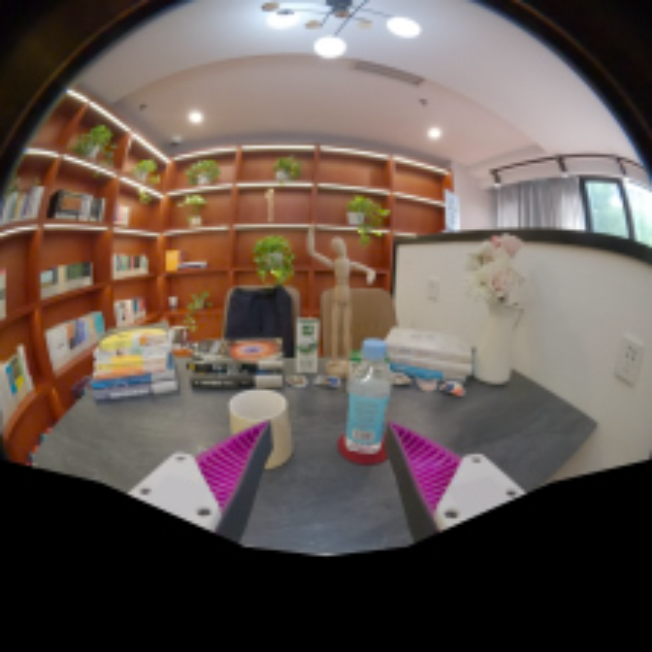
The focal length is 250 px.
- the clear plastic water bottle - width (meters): 0.049
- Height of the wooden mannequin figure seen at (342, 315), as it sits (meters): 0.293
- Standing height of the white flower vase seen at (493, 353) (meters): 0.187
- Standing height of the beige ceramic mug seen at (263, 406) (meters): 0.084
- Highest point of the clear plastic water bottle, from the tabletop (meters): 0.162
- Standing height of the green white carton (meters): 0.130
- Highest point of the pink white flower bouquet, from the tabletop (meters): 0.363
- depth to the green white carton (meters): 0.597
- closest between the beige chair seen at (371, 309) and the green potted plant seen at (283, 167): beige chair
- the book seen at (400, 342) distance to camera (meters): 0.626
